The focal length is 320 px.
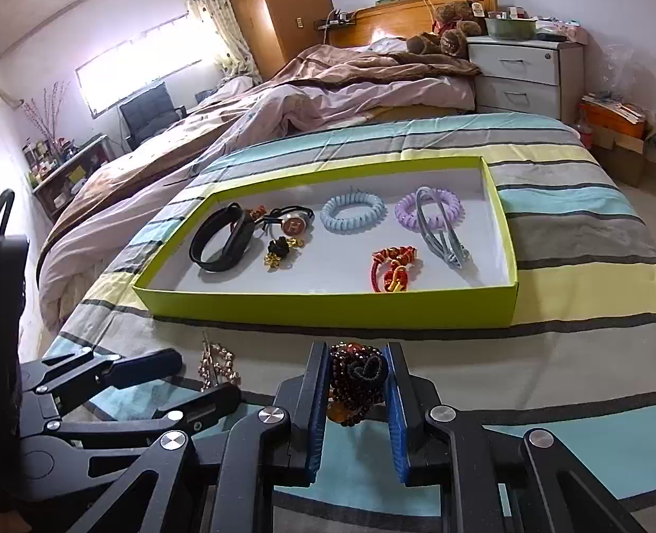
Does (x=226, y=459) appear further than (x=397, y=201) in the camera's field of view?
No

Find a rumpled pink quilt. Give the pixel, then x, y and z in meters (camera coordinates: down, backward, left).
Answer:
[303, 97], at (-0.507, -0.883, 0.081)

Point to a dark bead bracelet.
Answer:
[356, 384]

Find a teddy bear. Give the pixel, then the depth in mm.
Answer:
(450, 34), 1011 mm

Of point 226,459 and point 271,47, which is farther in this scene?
point 271,47

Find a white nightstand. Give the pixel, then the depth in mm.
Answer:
(519, 71), 897 mm

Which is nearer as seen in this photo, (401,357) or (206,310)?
(401,357)

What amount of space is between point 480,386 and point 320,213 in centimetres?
19.7

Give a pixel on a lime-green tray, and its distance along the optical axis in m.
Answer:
(329,308), 0.177 m

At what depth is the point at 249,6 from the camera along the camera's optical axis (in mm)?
1993

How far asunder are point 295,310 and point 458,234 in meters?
0.130

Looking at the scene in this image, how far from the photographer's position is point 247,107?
145.8 centimetres

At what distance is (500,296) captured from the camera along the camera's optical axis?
142 mm

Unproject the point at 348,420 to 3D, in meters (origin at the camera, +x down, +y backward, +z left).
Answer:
(0.060, -0.116, -0.007)

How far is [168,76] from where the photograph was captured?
7.645 feet

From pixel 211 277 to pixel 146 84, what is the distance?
119.77 inches

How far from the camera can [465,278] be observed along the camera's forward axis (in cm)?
19.0

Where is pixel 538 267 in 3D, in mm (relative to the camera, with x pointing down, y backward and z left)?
(0, -177, -135)

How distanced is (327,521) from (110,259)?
82.1cm

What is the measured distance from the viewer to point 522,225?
20.7cm

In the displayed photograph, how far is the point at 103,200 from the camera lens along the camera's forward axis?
0.756 meters

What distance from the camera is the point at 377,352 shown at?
0.390 ft
